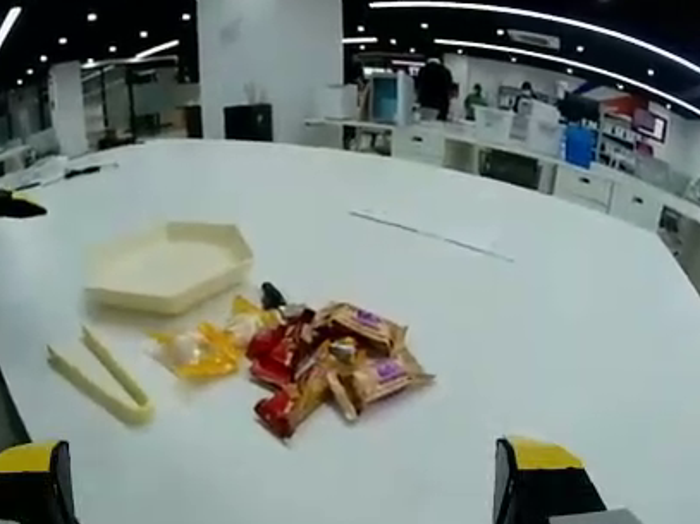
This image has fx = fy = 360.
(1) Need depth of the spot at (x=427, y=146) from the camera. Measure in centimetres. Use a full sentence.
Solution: The estimated depth of the spot at (x=427, y=146) from the camera is 238.5 centimetres.
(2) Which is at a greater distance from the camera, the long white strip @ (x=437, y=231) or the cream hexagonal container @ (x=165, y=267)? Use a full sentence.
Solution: Measured from the camera, the farther of the long white strip @ (x=437, y=231) and the cream hexagonal container @ (x=165, y=267) is the long white strip.
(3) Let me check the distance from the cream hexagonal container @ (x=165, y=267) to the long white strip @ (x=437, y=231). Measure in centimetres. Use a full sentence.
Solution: The cream hexagonal container @ (x=165, y=267) and the long white strip @ (x=437, y=231) sit about 42.8 centimetres from each other.
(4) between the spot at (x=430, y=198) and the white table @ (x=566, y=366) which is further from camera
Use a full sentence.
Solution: Between the spot at (x=430, y=198) and the white table @ (x=566, y=366), the greater distance from the camera belongs to the spot at (x=430, y=198).
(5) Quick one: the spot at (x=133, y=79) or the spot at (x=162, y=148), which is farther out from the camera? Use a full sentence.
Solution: Between the spot at (x=162, y=148) and the spot at (x=133, y=79), the object deeper in the scene is the spot at (x=133, y=79).
